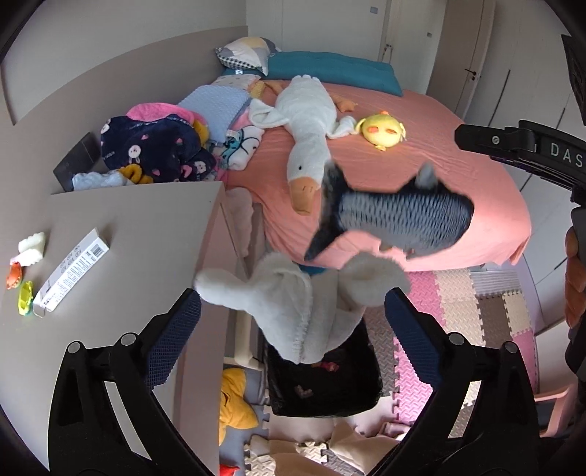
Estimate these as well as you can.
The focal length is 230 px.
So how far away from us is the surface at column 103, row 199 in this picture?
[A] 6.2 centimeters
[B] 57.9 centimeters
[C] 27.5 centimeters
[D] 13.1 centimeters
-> [C]
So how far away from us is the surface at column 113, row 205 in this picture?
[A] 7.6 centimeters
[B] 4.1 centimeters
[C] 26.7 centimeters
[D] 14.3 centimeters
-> [C]
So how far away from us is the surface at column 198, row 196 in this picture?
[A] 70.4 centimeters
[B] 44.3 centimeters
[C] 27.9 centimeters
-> [C]
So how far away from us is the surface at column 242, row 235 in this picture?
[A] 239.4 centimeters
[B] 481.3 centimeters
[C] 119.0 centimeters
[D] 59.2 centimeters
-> [D]
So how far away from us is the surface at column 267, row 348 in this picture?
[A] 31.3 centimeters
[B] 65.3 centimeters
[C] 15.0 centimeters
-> [B]
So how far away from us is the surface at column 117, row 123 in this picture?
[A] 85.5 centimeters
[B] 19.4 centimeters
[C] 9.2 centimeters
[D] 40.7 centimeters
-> [D]
